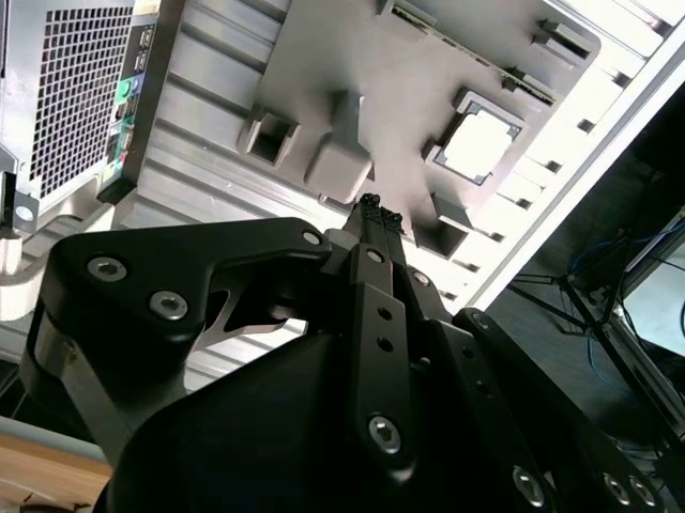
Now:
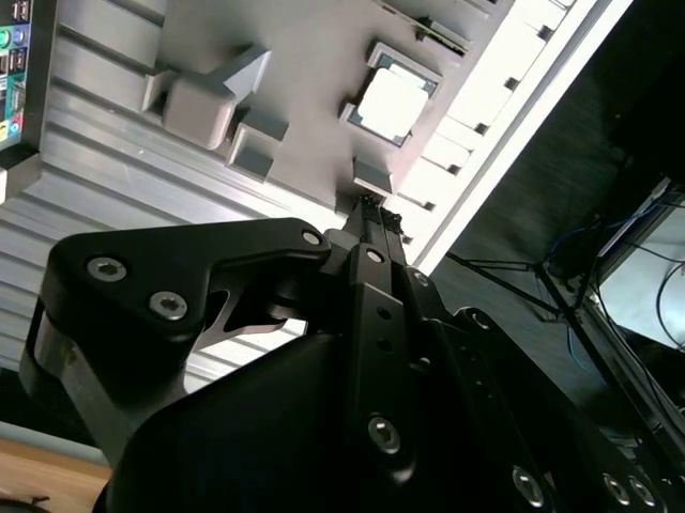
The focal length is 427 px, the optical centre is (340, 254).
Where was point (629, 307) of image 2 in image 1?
[653, 320]
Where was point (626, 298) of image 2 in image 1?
[650, 312]
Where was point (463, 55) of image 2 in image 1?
[551, 104]
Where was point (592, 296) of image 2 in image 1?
[616, 309]
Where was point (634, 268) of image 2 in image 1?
[658, 282]
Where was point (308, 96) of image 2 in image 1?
[395, 137]
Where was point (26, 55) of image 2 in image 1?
[137, 99]
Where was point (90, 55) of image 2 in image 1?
[193, 98]
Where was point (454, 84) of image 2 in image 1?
[534, 128]
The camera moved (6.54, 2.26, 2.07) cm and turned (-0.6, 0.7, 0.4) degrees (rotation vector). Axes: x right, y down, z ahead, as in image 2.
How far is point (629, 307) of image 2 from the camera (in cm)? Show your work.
In image 1: (653, 320)
Lens distortion: small
With the camera's turn undone = (653, 320) rotated by (0.6, -0.7, -0.4) degrees = (645, 313)
Disparity in x = 645 - 629 = 16 px
Pixels from centre = 645 - 340 = 305 px
Depth = (focal length * move right - pixels from centre * move ahead) / disparity = (427 * 6.54 - 305 * 2.07) / 16 = (2792.58 - 631.35) / 16 = 2161.23 / 16 = 135.1 cm
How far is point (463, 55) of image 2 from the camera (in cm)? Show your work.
In image 1: (551, 104)
Lens distortion: small
With the camera's turn undone = (551, 104) rotated by (0.6, -0.7, -0.4) degrees = (544, 98)
Disparity in x = 544 - 463 = 81 px
Pixels from centre = 544 - 340 = 204 px
Depth = (focal length * move right - pixels from centre * move ahead) / disparity = (427 * 6.54 - 204 * 2.07) / 81 = (2792.58 - 422.28) / 81 = 2370.3 / 81 = 29.3 cm
